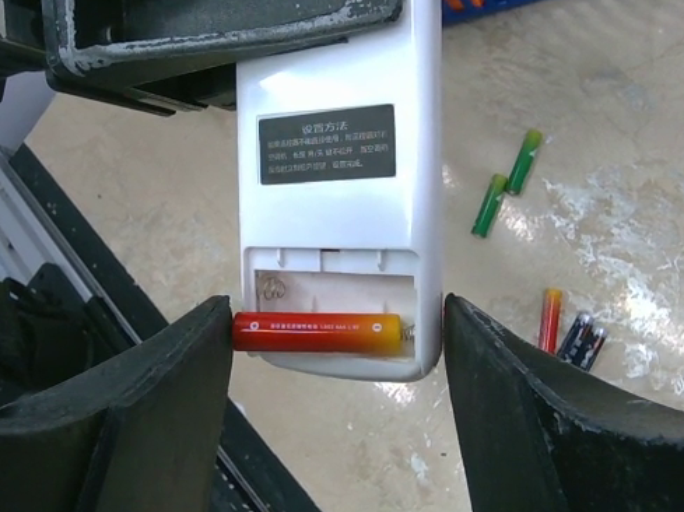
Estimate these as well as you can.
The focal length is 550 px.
What distance separates the red-orange battery at [259, 332] from the camera, in centimetres?
Answer: The depth is 13.9 centimetres.
Teleop here, how wide is the dark label so I can set the jaws, in centimetres?
Answer: About 1.6 centimetres across.
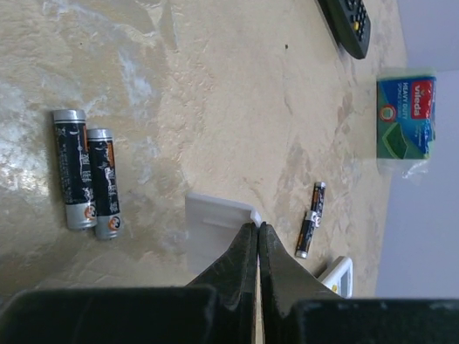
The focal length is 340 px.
What distance separates the black battery at [318, 202] from the camera, in centimetres?
Answer: The depth is 31.6 centimetres.
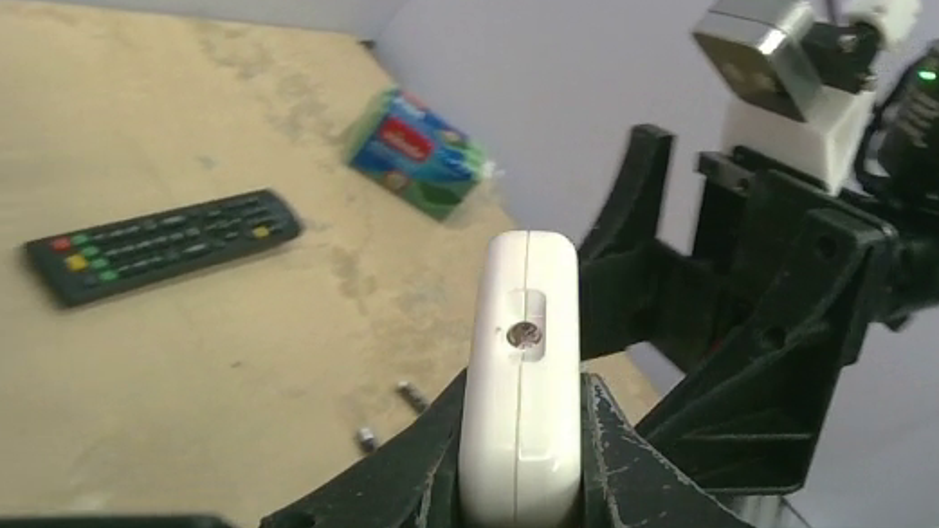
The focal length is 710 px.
What distance separates the long black remote from the camera, in centimetres?
Answer: The depth is 42.2 centimetres.
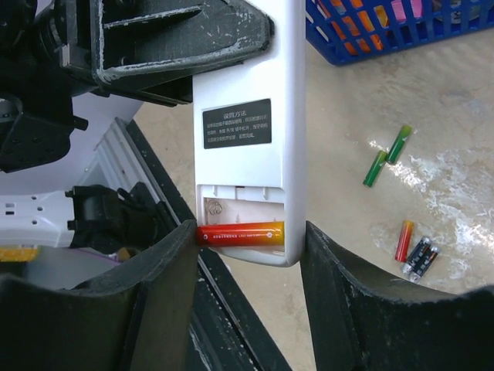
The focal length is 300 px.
What distance separates the red-orange battery at [268, 233] from the camera, in centimetres?
Answer: The depth is 12.6 centimetres.
